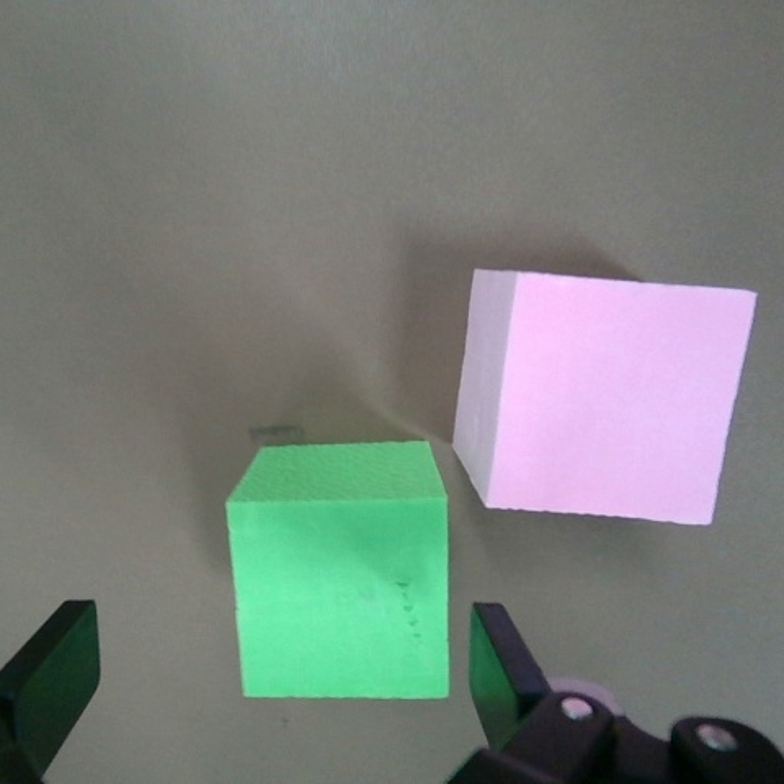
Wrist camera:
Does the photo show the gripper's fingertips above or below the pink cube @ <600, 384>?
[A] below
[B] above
A
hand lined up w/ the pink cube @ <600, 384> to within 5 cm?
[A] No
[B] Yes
A
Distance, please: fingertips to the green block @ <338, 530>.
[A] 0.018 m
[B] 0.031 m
B
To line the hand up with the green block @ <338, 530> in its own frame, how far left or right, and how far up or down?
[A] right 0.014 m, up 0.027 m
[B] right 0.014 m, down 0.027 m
A
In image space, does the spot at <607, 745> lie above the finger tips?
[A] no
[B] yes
A
